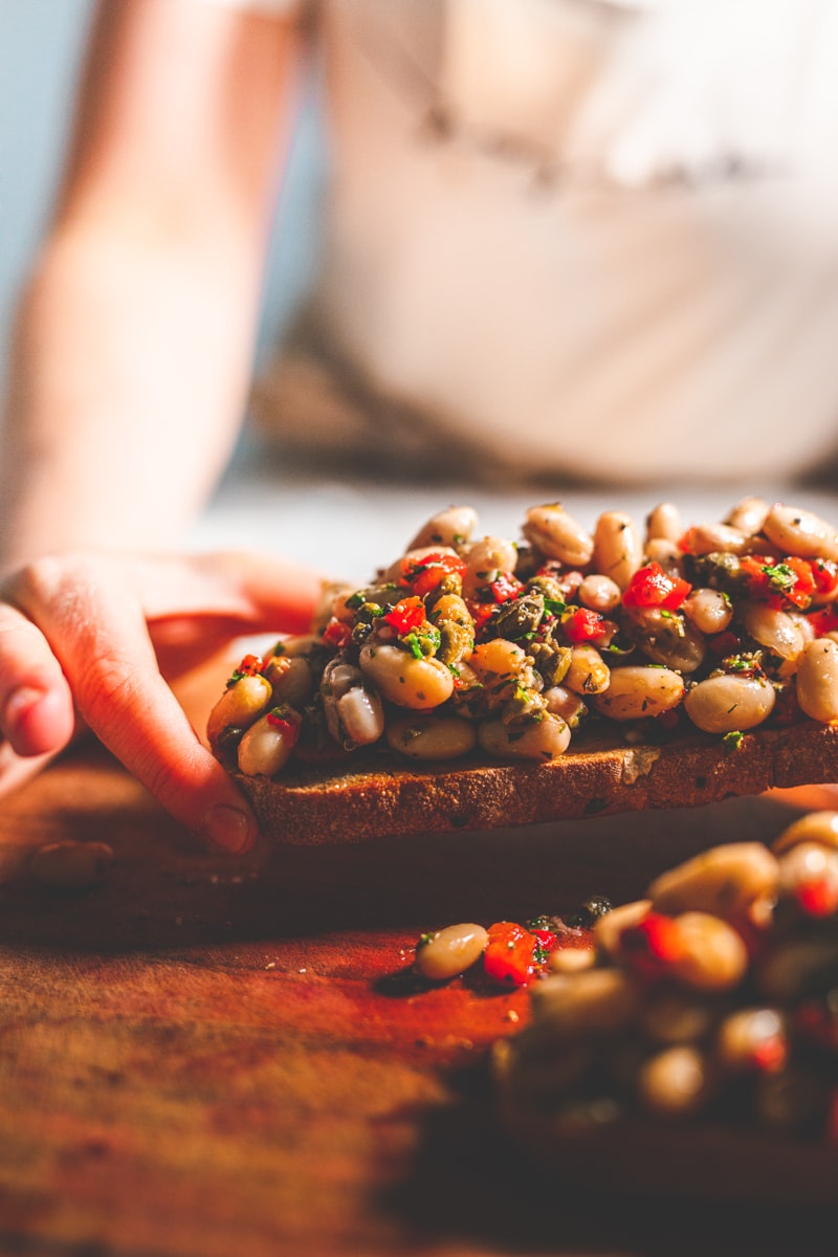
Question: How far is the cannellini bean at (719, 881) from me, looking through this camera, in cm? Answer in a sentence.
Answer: From the viewpoint of this photo, the cannellini bean at (719, 881) is 22.0 cm away.

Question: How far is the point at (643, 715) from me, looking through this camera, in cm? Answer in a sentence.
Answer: From the viewpoint of this photo, the point at (643, 715) is 27.9 cm away.

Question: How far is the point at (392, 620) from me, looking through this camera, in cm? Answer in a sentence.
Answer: From the viewpoint of this photo, the point at (392, 620) is 26.9 cm away.

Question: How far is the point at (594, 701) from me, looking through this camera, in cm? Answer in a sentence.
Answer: From the viewpoint of this photo, the point at (594, 701) is 28.0 cm away.

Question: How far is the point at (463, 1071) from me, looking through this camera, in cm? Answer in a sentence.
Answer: From the viewpoint of this photo, the point at (463, 1071) is 23.7 cm away.

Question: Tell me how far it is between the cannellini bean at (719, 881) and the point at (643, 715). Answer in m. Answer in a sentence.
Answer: The actual distance between the cannellini bean at (719, 881) and the point at (643, 715) is close to 0.062 m.

